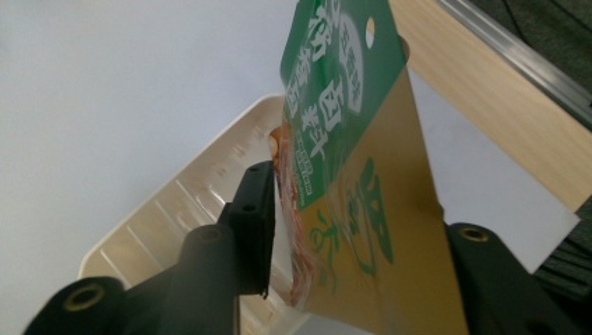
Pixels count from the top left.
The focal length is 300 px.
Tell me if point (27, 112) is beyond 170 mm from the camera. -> Yes
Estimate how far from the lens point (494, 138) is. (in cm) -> 31.7 cm
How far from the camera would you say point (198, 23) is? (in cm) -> 32.6 cm
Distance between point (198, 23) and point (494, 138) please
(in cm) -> 33.8 cm
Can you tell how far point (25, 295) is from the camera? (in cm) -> 28.5 cm
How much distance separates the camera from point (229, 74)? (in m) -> 0.315 m
